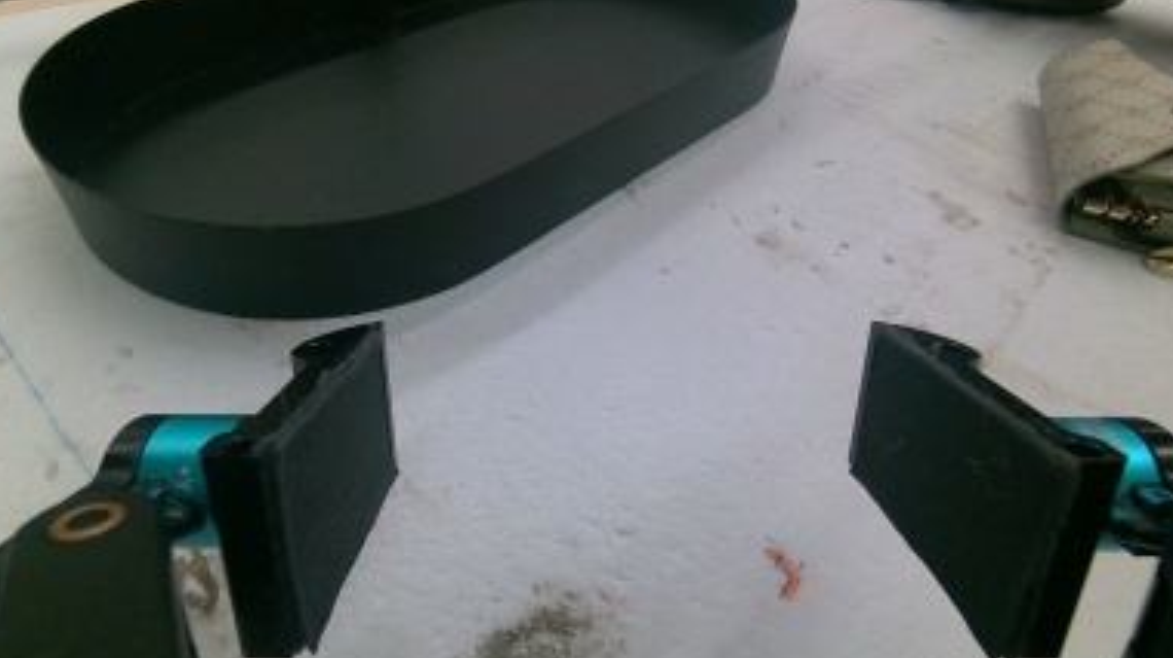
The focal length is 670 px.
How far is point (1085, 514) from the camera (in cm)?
6.6
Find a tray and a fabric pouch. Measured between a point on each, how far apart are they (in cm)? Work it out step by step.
Tray: pixel (313, 146), depth ≈ 22.9 cm
Fabric pouch: pixel (1131, 118), depth ≈ 23.1 cm
Offset in the image plane ≈ 28.3 cm
Depth offset = 23.1 − 22.9 = 0.2 cm
Straight-line distance = √(offset in the image plane² + depth offset²) = √(28.3² + 0.2²) = 28.3 cm
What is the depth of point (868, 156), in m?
0.260
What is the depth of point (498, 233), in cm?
19.0
